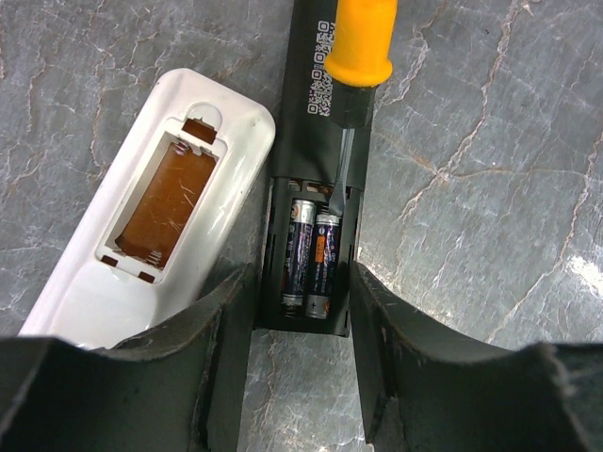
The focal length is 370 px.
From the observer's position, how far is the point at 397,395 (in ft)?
0.248

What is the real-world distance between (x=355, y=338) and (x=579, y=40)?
7.72 inches

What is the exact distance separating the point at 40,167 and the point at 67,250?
0.041 meters

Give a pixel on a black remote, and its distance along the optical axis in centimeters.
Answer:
(316, 104), 14.9 centimeters

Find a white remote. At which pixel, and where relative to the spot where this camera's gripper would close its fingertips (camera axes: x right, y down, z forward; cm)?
(151,217), offset (-5.6, -2.3, -1.0)

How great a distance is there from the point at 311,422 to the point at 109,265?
0.330ft

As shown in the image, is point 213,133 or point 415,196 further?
point 415,196

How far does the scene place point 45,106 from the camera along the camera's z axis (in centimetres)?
14.4

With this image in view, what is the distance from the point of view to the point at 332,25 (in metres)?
0.152

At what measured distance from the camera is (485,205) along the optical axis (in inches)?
6.88

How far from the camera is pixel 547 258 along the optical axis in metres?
0.178

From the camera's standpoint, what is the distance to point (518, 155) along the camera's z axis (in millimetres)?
180

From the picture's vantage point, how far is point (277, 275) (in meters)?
0.146

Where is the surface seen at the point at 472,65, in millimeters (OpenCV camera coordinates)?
(81, -79, 180)

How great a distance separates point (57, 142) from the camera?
0.144 meters

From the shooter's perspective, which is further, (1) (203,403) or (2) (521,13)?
(2) (521,13)

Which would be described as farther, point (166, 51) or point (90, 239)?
point (166, 51)

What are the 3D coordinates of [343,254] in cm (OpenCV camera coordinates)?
(1.5, 1.1, 15.0)

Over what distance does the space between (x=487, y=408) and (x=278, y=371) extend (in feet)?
0.386
